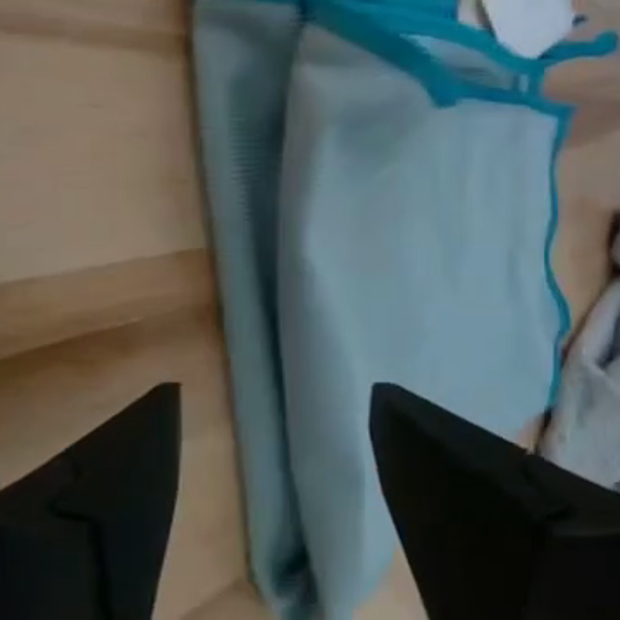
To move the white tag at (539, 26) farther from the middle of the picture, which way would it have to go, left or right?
Right

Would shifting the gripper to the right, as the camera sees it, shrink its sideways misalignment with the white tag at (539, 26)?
Yes

